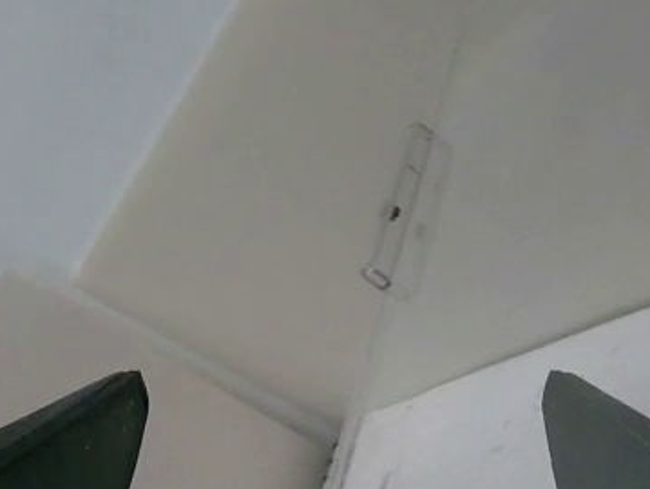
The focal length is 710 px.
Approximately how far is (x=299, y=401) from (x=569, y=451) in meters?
1.052

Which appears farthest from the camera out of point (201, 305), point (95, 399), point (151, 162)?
point (201, 305)

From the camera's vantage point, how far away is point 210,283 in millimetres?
949

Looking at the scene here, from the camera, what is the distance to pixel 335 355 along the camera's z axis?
101.4 cm

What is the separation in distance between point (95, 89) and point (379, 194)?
0.996 feet

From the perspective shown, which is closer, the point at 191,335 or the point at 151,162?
the point at 151,162

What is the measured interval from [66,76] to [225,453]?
59.5 centimetres

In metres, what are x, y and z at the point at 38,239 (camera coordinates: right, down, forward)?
(-0.382, -0.004, 0.977)

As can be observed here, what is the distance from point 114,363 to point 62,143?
35.8 cm

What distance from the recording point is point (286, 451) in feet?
3.693

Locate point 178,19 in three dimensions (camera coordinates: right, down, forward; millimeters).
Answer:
(-129, -198, 653)

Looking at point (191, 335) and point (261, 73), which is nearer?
point (261, 73)

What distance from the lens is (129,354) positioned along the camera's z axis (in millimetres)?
1053

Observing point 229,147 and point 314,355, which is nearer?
point 229,147

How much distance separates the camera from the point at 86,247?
0.958 metres

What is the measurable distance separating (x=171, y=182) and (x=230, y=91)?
16.6 cm

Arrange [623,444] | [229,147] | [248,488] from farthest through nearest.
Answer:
[248,488]
[229,147]
[623,444]

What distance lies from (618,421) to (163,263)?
87.2 centimetres

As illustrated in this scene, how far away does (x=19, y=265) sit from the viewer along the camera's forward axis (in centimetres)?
104.2

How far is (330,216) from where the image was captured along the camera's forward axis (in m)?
0.784

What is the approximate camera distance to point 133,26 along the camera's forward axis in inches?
26.44

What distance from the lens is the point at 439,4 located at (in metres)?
0.558

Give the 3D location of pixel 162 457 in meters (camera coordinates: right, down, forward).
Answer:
(-0.232, 0.305, 1.011)
